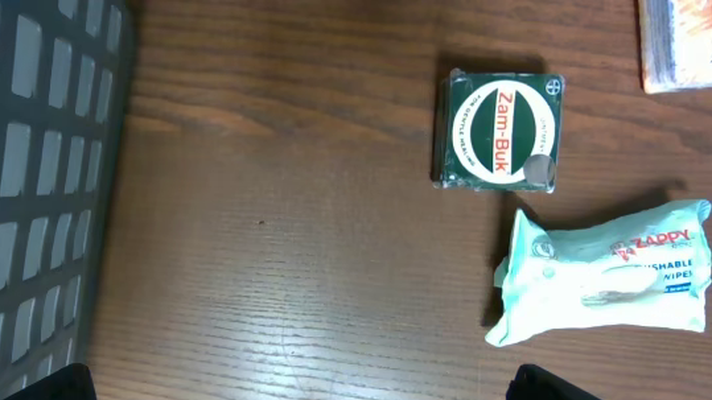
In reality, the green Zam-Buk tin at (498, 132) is 6.4cm wide.
